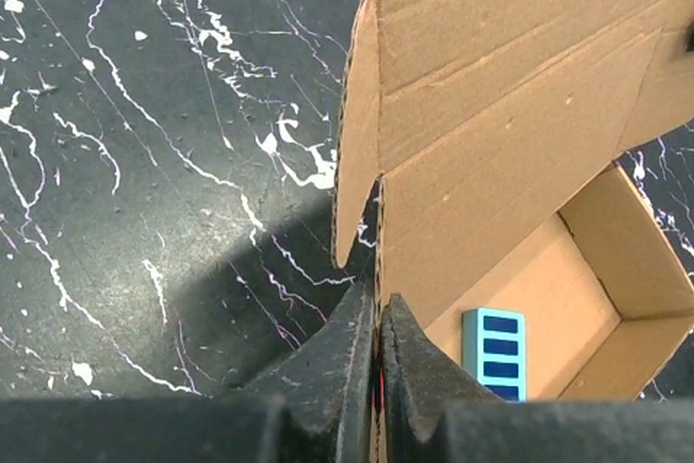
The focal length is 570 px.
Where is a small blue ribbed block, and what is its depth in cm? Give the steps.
Position in the image: (492, 331)
Edges: (463, 354), (524, 354)
Size in pixels = 524 − 463 = 61 px
True size ≈ 3.1 cm
Depth = focal length × true size / size in pixels = 570 × 3.1 / 61 = 29.0 cm
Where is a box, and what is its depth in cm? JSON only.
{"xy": [519, 55], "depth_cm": 15.6}
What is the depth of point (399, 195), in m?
0.149
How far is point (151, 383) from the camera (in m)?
0.222
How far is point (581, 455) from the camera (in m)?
0.031
